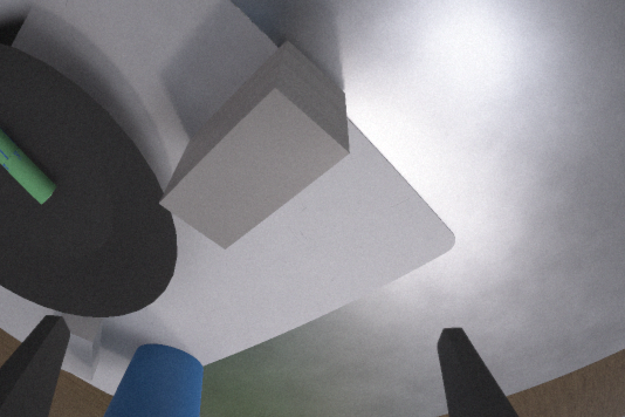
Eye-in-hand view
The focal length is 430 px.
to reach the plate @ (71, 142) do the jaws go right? no
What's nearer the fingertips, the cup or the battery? That would be the battery.
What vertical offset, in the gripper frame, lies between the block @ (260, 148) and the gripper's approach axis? About 0.019 meters up.
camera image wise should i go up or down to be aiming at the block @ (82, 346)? Shift down.
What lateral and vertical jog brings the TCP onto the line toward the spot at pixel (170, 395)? Shift it 0.078 meters to the left and 0.207 meters down.
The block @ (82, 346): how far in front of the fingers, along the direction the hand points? Estimated 0.121 meters.
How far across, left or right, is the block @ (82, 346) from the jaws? It's 0.156 meters to the left.
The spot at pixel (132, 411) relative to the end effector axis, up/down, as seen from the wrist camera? Shift 0.201 meters down to line up.
